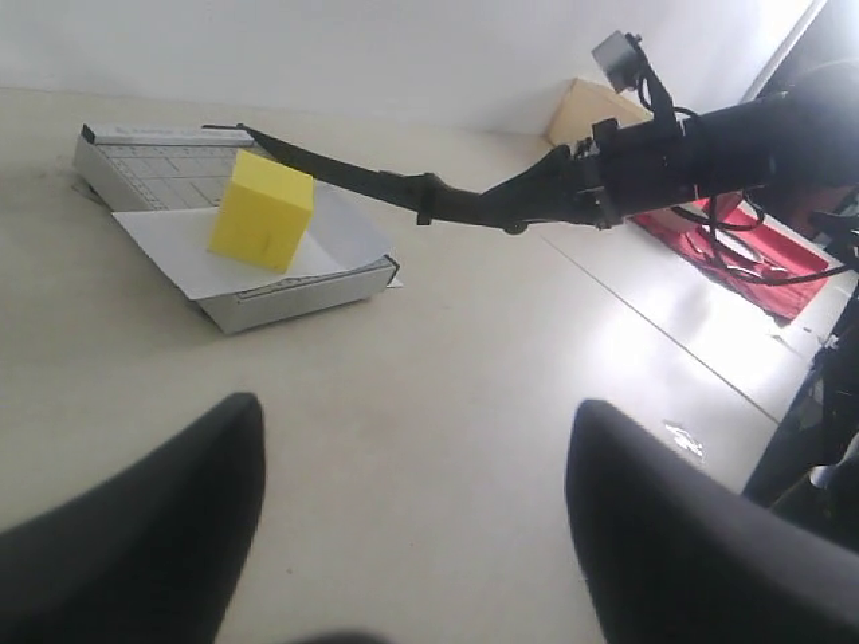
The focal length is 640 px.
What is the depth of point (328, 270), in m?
0.53
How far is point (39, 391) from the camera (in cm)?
37.1
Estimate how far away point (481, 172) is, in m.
1.04
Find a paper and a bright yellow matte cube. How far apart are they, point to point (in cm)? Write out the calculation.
Paper: pixel (341, 242), depth ≈ 57.3 cm
Bright yellow matte cube: pixel (266, 207), depth ≈ 46.6 cm
Difference across the image ≈ 4.4 cm
Depth difference = 57.3 − 46.6 = 10.7 cm
Total distance = √(difference across the image² + depth difference²) = √(4.4² + 10.7²) = 11.6 cm
